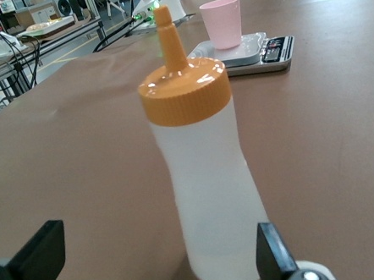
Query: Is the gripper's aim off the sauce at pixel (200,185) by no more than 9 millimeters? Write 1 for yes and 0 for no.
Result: 0
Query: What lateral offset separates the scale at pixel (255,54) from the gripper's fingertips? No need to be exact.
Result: 14 centimeters right
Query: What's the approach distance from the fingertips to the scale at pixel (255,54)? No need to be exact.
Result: 41 centimeters
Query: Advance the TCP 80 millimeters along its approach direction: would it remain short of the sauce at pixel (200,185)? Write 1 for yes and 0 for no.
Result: 0
